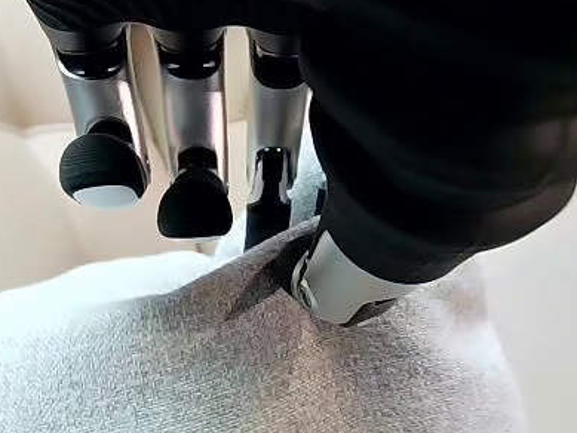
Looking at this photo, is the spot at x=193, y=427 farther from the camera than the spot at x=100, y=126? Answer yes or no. no
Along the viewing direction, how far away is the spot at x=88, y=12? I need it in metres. 0.095 metres
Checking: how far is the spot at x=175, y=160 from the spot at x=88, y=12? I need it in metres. 0.057 metres
